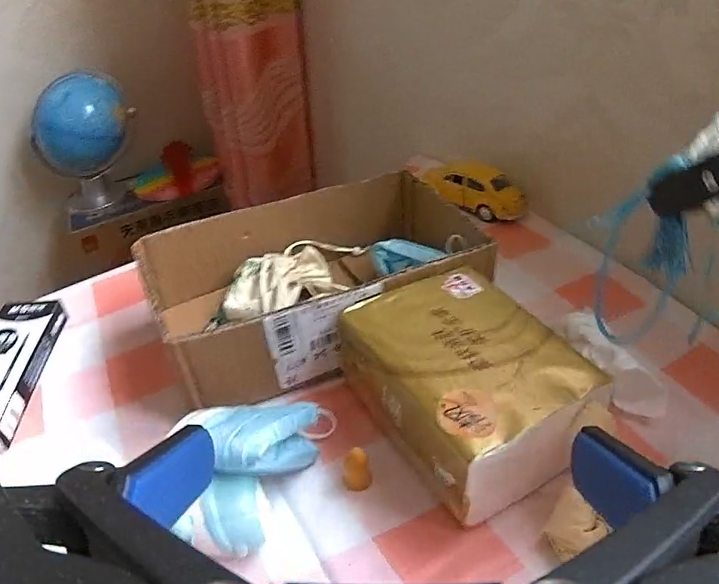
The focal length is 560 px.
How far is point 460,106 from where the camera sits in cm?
59.4

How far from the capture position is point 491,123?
560 mm

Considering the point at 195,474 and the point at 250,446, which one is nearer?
the point at 195,474

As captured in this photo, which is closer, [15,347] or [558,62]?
[15,347]

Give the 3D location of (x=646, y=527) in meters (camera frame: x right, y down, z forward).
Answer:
(0.041, 0.034, 0.068)

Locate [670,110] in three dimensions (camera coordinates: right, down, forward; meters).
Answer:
(0.234, -0.140, 0.364)

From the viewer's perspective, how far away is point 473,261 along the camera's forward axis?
0.367 metres

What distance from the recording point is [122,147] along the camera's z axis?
1.054m

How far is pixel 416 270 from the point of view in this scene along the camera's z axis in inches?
13.66

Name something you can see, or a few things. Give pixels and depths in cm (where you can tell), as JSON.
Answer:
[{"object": "gold tissue pack", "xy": [466, 372], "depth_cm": 27.5}, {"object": "yellow toy car", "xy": [478, 188], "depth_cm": 52.3}, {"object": "cream drawstring bag", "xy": [278, 278], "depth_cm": 40.3}, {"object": "light blue glove", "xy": [255, 440], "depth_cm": 24.6}, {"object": "blue face mask", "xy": [399, 253]}, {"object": "open cardboard box", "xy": [248, 350], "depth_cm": 32.1}]

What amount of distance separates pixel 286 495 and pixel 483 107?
1.447ft

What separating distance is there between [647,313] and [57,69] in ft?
3.939

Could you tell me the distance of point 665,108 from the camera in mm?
368

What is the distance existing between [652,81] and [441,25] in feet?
0.907

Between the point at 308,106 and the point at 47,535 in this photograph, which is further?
the point at 308,106

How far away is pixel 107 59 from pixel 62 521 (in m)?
1.250

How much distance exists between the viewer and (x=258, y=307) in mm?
384

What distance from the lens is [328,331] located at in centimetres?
34.1
